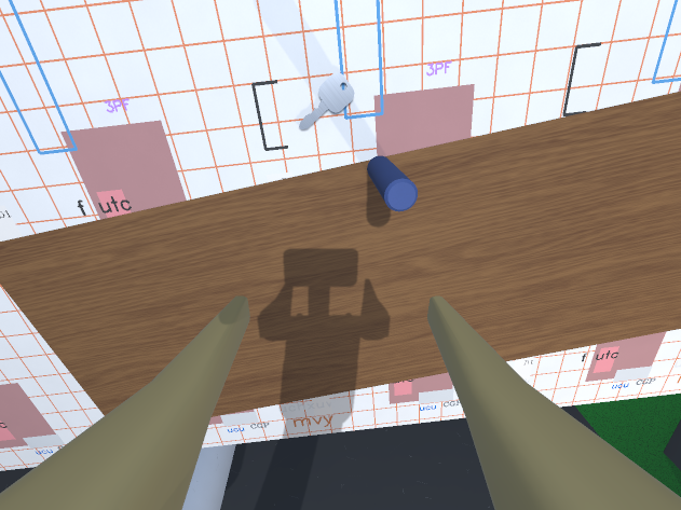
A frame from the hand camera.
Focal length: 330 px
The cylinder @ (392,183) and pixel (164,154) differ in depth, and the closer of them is the cylinder @ (392,183).
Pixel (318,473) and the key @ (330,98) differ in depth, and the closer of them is the key @ (330,98).
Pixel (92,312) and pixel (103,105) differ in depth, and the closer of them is pixel (103,105).
